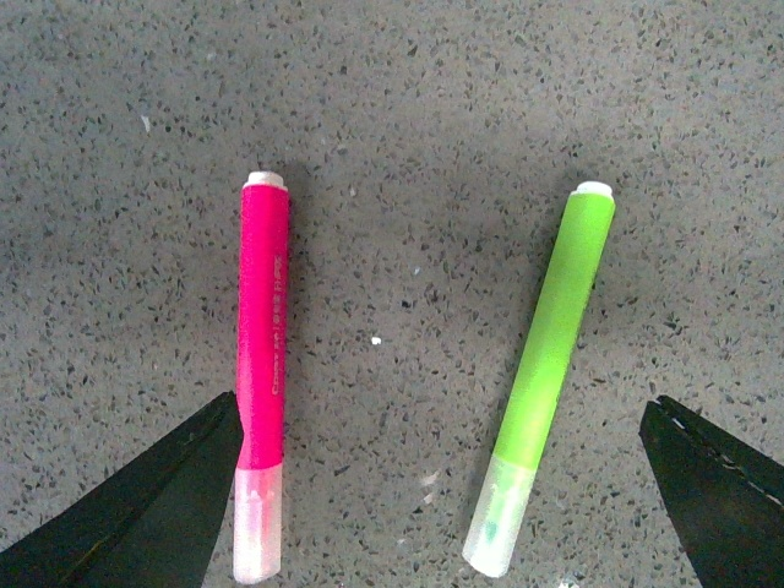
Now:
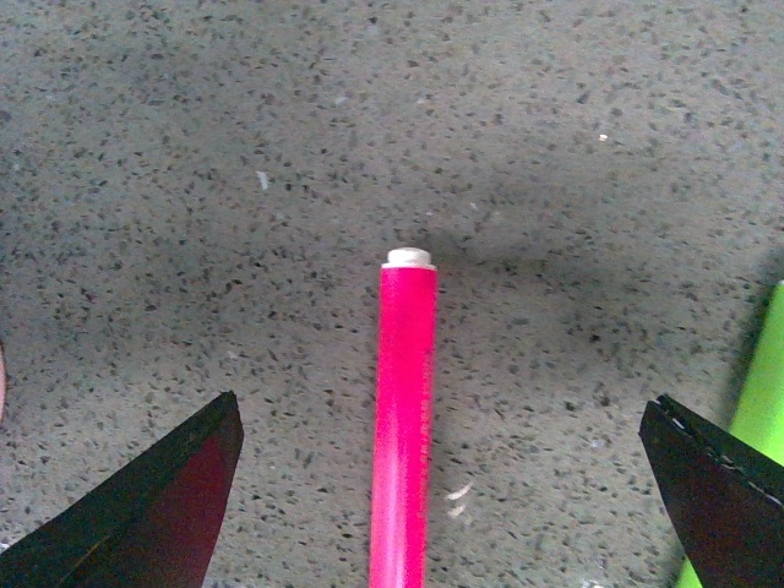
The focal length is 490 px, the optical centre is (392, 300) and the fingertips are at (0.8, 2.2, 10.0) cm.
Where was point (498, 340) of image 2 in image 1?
[345, 251]
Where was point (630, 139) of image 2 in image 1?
[451, 84]
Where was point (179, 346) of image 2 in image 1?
[73, 265]
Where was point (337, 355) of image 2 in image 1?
[210, 268]
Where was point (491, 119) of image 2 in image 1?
[337, 70]
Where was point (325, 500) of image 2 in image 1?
[201, 392]
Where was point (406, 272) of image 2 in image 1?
[259, 190]
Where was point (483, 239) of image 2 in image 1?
[331, 168]
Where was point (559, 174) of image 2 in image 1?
[393, 113]
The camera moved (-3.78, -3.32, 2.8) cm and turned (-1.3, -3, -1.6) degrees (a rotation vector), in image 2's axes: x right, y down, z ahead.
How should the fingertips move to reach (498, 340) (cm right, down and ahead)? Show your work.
In image 1: (345, 251)
Lens distortion: small
Without the rotation = (345, 251) rotated by (1.3, 3, 1.6) degrees = (372, 239)
Shift in x = 372 − 498 = -126 px
Pixels from centre = 372 − 392 = -20 px
Depth = (focal length × move right − pixels from centre × move ahead) / shift = (490 × (-3.78) − (-20) × 2.8) / (-126) = (-1852.2 − (-56)) / (-126) = -1796.2 / (-126) = 14.3 cm
Right of the camera = (x − centre x) × depth / focal length = (498 − 392) × 14.3 / 490 = 3.1 cm
Down from the camera = (y − centre y) × depth / focal length = (340 − 300) × 14.3 / 490 = 1.2 cm
Offset = (right, down, depth) − fingertips = (3.1, 1.2, 14.3) − (0.8, 2.2, 10.0) = (2.3, -1.0, 4.3) cm
Between the fingers? no
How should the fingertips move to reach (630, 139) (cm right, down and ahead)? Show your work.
In image 1: (451, 84)
Lens distortion: small
Without the rotation = (451, 84) rotated by (1.3, 3, 1.6) degrees = (484, 71)
Shift in x = 484 − 630 = -146 px
Pixels from centre = 484 − 392 = 92 px
Depth = (focal length × move right − pixels from centre × move ahead) / shift = (490 × (-3.78) − 92 × 2.8) / (-146) = (-1852.2 − 257.6) / (-146) = -2109.8 / (-146) = 14.5 cm
Right of the camera = (x − centre x) × depth / focal length = (630 − 392) × 14.5 / 490 = 7.0 cm
Down from the camera = (y − centre y) × depth / focal length = (139 − 300) × 14.5 / 490 = -4.8 cm
Offset = (right, down, depth) − fingertips = (7.0, -4.8, 14.5) − (0.8, 2.2, 10.0) = (6.2, -7.0, 4.5) cm
Between the fingers? no
